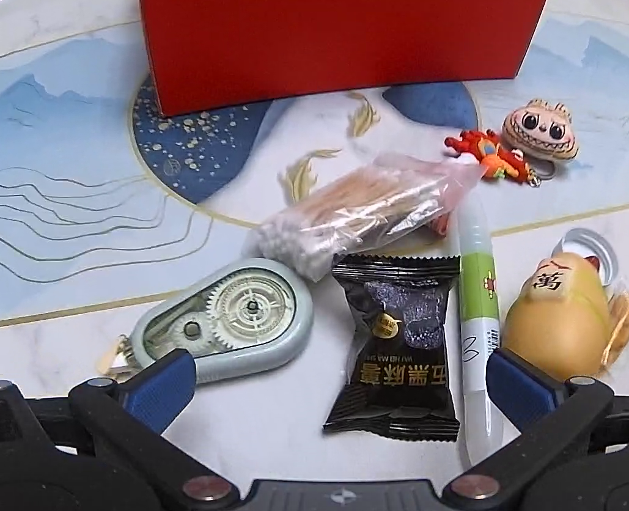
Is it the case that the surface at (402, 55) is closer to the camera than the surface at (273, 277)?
No
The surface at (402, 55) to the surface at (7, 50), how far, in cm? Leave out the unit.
37.0
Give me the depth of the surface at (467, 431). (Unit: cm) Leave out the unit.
17.3
